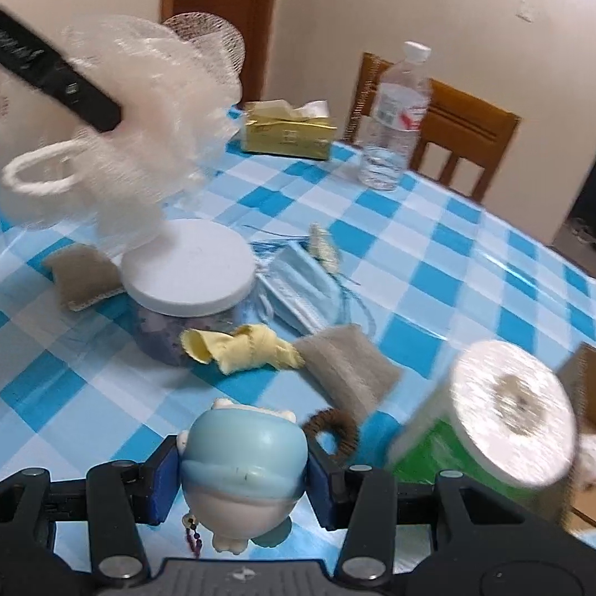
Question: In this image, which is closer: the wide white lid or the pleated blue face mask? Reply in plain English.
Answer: The wide white lid is nearer the lens.

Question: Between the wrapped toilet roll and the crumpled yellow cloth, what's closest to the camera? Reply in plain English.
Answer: The wrapped toilet roll, it seems.

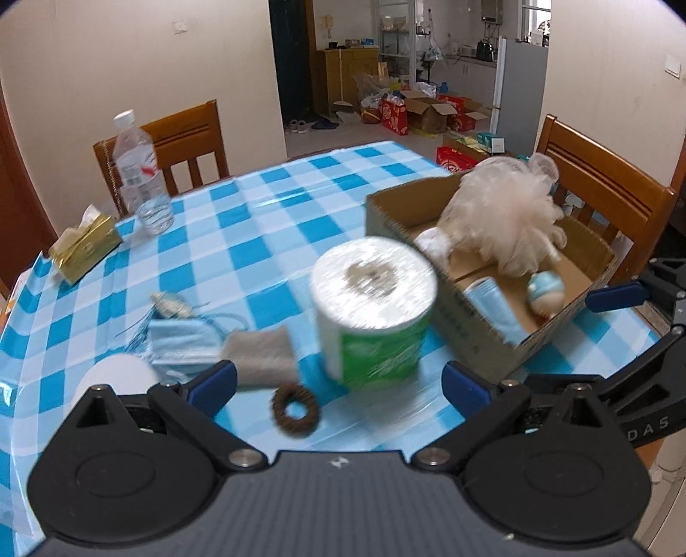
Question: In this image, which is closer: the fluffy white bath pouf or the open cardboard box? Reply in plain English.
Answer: The open cardboard box is nearer the lens.

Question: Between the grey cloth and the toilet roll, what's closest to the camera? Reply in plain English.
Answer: The toilet roll, it seems.

